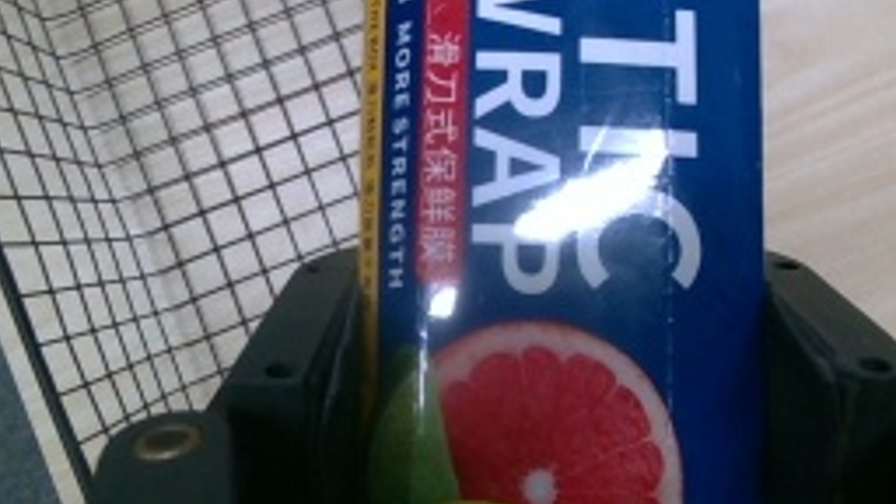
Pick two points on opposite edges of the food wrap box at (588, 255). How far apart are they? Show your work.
True size ≈ 4.6 cm
Edges: (365, 255), (761, 255)
Size in pixels = 761 - 365 = 396 px
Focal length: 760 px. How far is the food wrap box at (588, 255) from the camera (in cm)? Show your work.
Depth = focal length · true size / size in pixels = 760 · 4.6 / 396 = 8.8 cm
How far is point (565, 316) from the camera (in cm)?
8.5
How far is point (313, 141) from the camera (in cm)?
25.4
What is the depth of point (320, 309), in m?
0.09
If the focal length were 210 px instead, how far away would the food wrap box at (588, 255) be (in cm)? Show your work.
Depth = focal length · true size / size in pixels = 210 · 4.6 / 396 = 2.4 cm
